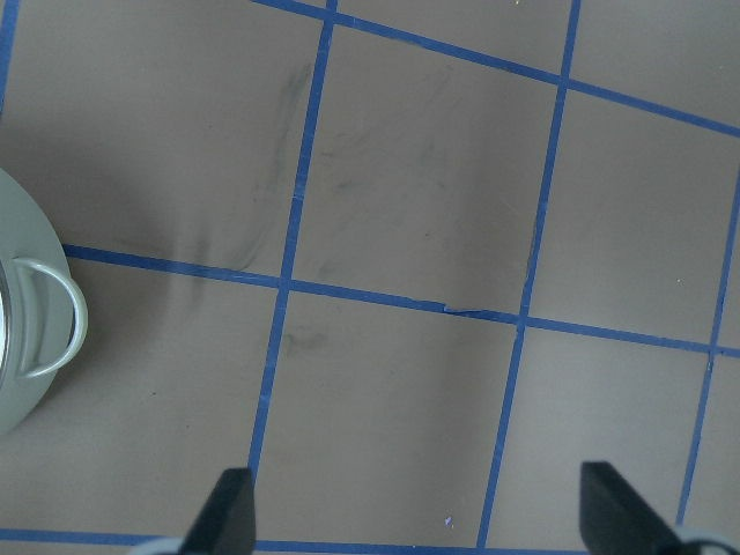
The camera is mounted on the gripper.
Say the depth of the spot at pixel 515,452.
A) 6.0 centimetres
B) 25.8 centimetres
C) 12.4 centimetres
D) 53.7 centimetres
D) 53.7 centimetres
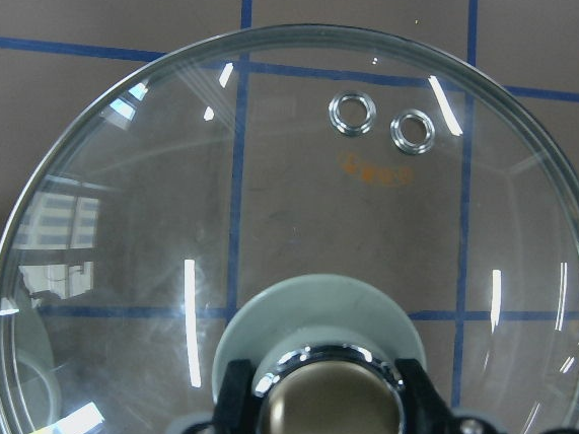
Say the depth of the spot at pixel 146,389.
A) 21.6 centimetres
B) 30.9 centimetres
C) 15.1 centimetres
A) 21.6 centimetres
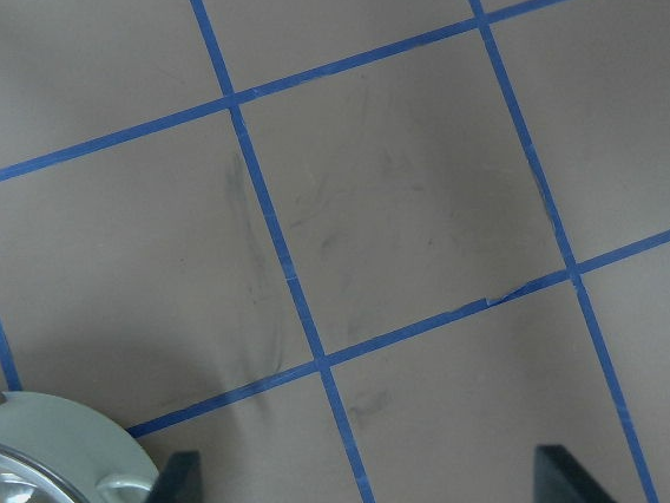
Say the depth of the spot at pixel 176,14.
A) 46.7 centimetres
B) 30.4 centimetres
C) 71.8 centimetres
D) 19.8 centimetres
A) 46.7 centimetres
